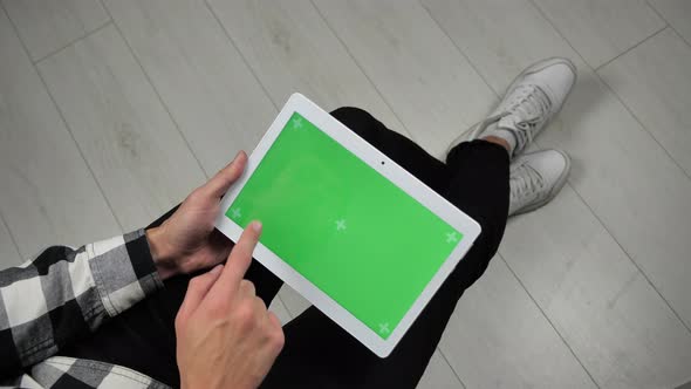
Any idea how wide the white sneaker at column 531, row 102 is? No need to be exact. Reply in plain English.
Around 0.09 m across.
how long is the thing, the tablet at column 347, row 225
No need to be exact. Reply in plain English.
I'd say 0.27 m.
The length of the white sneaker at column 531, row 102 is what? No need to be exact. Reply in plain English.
It measures roughly 0.25 m.
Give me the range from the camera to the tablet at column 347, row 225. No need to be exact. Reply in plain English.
About 0.79 m.
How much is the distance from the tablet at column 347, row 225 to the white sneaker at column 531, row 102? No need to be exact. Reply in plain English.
About 0.48 m apart.
